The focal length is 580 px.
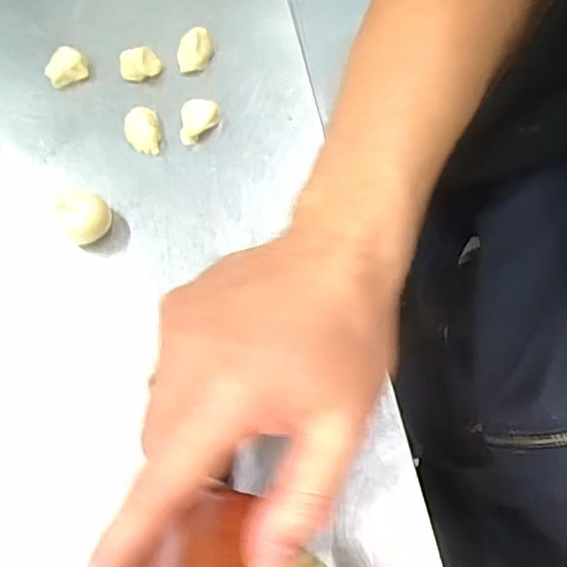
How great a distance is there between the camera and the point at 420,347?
0.438 metres

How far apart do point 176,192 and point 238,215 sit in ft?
0.141

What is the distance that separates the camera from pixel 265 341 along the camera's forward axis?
8.33 inches

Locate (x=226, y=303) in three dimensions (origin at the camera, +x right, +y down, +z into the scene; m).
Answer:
(-0.022, 0.008, 0.227)

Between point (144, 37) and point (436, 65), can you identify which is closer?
point (436, 65)

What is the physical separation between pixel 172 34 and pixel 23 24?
0.354ft

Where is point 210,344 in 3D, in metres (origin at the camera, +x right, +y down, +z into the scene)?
(-0.027, 0.022, 0.214)

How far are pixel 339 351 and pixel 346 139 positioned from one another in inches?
3.98

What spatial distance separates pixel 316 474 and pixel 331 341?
5.1 cm

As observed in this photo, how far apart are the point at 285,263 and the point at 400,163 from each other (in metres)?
0.067

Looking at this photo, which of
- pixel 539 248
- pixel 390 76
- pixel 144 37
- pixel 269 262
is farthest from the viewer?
pixel 144 37

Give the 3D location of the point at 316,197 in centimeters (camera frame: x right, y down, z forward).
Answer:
(1.5, -3.8, 25.7)

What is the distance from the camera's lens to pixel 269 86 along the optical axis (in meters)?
0.410

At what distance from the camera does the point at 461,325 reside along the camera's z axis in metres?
0.418

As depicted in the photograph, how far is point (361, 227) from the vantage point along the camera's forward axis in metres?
0.243

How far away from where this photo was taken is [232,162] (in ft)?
1.282

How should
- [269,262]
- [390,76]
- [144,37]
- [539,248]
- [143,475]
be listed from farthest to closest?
[144,37], [539,248], [390,76], [269,262], [143,475]

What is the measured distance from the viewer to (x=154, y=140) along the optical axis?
0.387 meters

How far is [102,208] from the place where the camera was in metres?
0.356

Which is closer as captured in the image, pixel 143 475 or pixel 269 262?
pixel 143 475

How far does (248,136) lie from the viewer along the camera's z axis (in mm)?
399

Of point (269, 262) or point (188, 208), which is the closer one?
point (269, 262)

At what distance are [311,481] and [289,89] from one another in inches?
11.13
